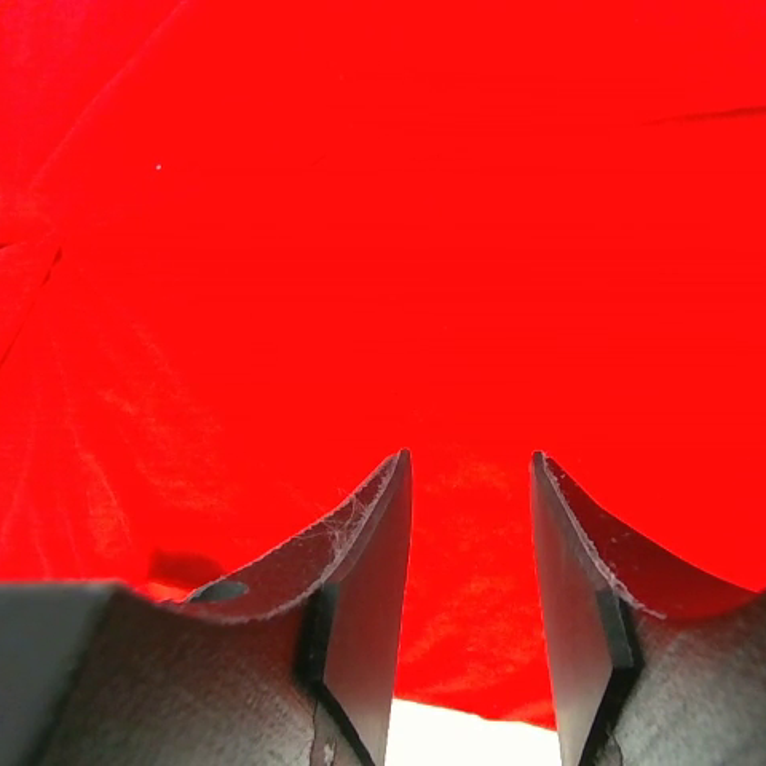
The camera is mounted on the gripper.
<question>Side of the red cloth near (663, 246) with respect to the end effector: left or right?</question>
<answer>right</answer>
<question>Let me know the depth of the red cloth. (in m) Roughly is fine. Leave out the unit.</question>
<answer>0.20</answer>
